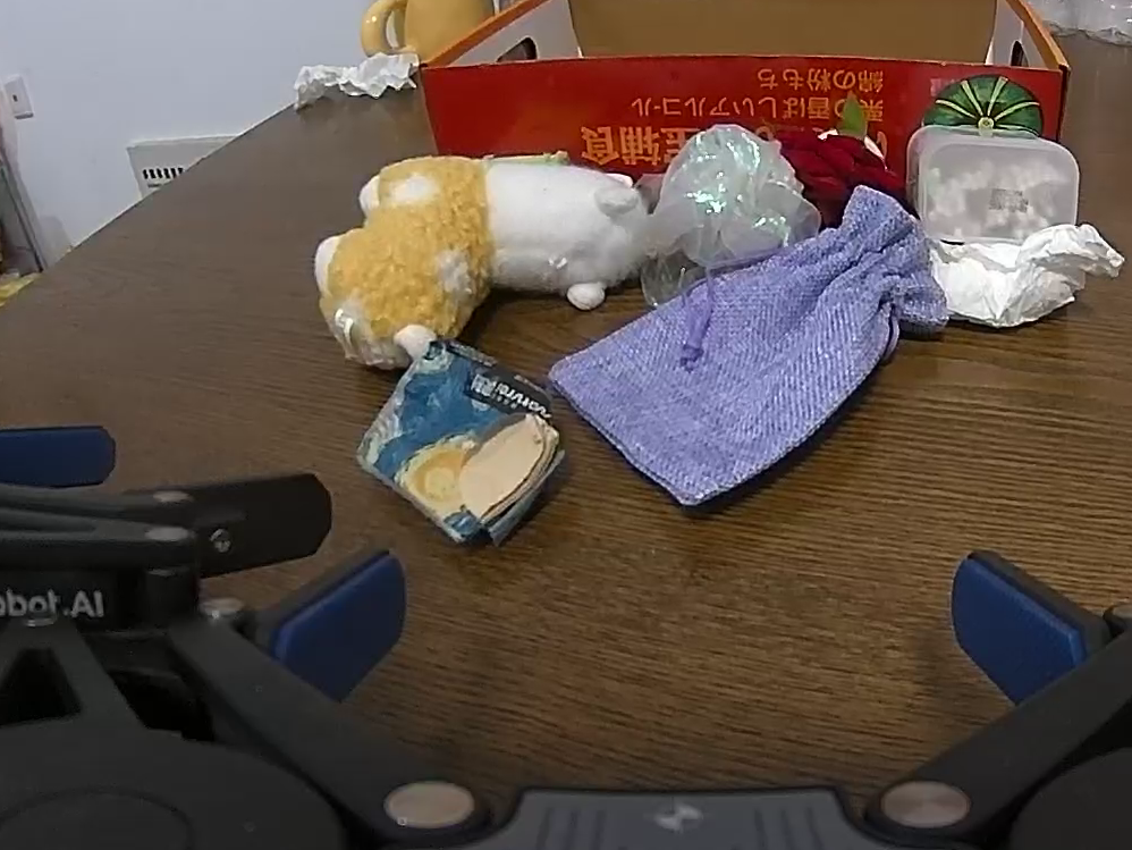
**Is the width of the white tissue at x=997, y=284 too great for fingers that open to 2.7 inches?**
no

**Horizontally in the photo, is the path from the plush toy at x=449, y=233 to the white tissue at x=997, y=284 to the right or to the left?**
right

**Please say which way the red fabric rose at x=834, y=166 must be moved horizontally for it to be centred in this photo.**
left

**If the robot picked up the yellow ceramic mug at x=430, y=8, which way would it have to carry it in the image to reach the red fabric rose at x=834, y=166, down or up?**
down

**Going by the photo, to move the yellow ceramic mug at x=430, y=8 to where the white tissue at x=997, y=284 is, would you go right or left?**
right

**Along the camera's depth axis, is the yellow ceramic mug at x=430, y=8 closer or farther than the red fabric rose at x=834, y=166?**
farther

